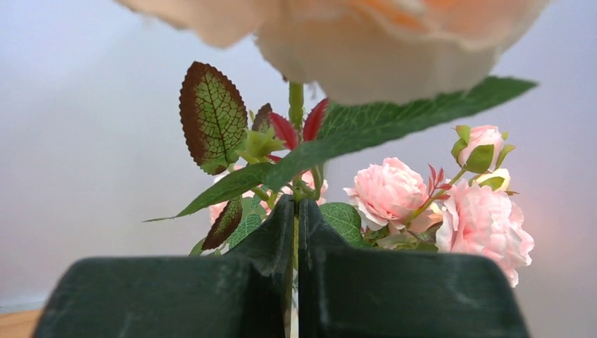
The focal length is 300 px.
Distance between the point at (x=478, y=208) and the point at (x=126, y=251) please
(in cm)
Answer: Somewhere around 65 cm.
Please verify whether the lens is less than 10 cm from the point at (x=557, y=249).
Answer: No
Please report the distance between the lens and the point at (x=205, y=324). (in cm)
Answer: 3 cm or so.
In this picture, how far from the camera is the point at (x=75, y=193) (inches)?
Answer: Looks like 22 in.
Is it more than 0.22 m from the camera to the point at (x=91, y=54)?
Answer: Yes
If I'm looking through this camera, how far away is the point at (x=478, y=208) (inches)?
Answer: About 8 in.
